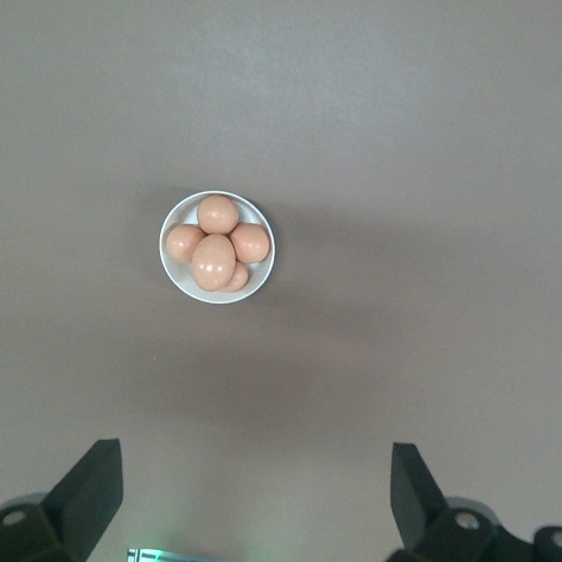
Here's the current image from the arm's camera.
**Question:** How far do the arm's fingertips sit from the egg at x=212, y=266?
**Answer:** roughly 11.8 in

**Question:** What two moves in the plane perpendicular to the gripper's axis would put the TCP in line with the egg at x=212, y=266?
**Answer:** 2.5 in to the left and 1.8 in up

